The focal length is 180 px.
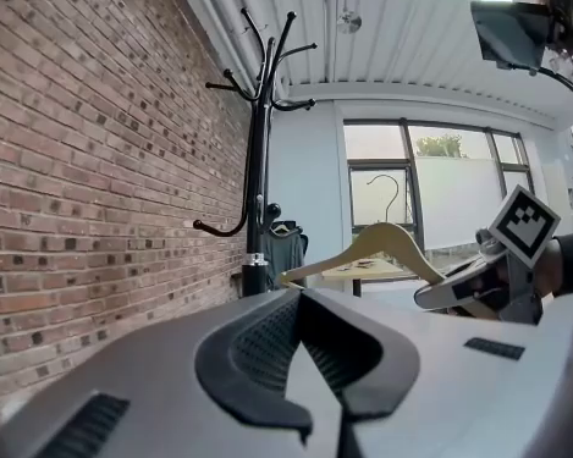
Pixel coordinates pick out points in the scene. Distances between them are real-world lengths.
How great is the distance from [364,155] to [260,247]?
238.9 cm

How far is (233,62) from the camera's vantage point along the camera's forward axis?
48.77 inches

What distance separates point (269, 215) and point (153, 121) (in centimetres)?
94.4

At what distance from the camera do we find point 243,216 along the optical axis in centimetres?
37.5

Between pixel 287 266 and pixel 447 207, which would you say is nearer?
pixel 287 266

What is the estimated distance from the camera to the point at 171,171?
2.993 feet

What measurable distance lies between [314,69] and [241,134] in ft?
3.98

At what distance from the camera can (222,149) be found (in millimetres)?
1448

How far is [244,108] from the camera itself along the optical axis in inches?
72.65

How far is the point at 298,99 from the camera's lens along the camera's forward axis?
1964 mm

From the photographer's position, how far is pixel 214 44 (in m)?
1.03

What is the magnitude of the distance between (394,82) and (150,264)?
3118mm

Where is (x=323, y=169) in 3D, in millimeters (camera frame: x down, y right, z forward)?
(-688, 421, 2007)

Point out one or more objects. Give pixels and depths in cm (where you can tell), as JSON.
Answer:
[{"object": "hanger", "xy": [380, 247]}, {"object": "rack", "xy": [258, 137], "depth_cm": 38.8}]

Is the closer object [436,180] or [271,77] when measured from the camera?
[271,77]

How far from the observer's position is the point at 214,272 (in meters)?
1.42

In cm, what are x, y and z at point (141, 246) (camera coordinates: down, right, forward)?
(9.8, -67.8, 75.3)

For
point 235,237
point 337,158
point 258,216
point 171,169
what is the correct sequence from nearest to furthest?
point 258,216, point 171,169, point 235,237, point 337,158
